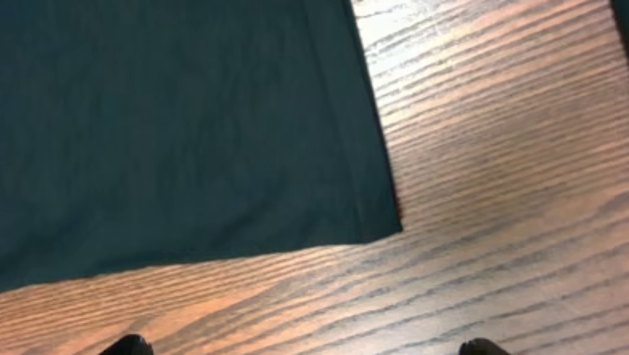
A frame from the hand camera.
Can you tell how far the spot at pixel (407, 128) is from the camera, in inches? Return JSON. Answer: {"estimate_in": 8.8}
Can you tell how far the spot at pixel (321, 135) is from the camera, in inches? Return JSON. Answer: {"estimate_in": 9.2}
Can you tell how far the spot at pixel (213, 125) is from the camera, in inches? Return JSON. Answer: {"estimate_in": 9.5}
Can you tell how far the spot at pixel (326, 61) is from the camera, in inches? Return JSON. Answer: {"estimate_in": 8.9}
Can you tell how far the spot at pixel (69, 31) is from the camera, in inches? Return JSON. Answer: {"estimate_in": 9.8}
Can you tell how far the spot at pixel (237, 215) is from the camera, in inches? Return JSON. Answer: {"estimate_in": 9.7}
